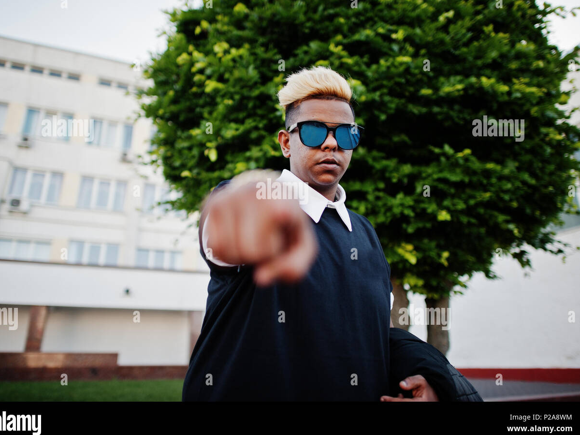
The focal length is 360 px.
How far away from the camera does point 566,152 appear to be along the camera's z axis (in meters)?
4.64

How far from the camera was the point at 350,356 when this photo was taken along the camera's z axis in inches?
55.6

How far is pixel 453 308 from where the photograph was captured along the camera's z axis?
13204mm

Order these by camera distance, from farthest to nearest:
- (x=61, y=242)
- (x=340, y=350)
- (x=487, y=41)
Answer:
(x=61, y=242), (x=487, y=41), (x=340, y=350)

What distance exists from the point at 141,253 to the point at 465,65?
16114 millimetres

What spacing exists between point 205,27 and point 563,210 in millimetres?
5323

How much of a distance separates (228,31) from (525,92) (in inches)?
137

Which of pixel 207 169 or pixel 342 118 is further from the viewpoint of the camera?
pixel 207 169

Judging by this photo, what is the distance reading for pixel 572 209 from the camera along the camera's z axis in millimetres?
5124

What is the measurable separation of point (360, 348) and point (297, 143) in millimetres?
973

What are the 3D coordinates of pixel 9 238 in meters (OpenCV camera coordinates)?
(-11.71, 0.88, 14.62)

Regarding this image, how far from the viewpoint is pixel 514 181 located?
4097mm

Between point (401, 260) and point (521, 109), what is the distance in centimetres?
221

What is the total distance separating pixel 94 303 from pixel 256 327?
15.7 m

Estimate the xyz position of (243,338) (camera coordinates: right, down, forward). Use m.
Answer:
(-0.17, 0.45, 1.32)

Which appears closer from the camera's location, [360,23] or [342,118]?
[342,118]

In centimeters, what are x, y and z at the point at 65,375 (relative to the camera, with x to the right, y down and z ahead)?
(-464, 327, 727)

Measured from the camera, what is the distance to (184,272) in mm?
16683

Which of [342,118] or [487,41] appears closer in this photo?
[342,118]

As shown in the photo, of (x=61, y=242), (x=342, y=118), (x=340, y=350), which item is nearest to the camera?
(x=340, y=350)

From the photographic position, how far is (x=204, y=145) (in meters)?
4.40

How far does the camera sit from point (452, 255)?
15.5ft

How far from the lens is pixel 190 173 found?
186 inches
